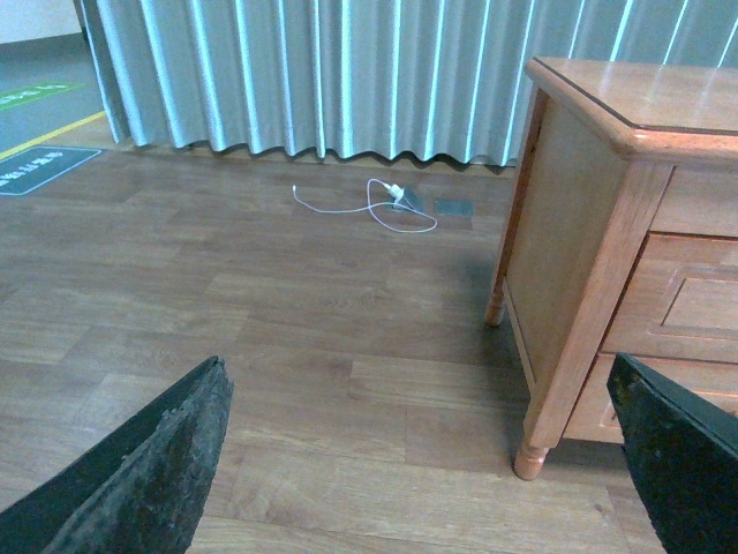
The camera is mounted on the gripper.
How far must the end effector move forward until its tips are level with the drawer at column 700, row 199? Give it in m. 0.312 m
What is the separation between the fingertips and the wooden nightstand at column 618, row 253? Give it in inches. 16.3 in
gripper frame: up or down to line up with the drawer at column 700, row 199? Down
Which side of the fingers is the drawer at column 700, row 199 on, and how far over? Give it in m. Right: 0.287 m
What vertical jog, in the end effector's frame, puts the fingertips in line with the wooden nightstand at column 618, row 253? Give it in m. Down: 0.126 m
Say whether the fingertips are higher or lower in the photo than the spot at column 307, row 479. Higher
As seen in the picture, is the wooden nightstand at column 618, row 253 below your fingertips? No
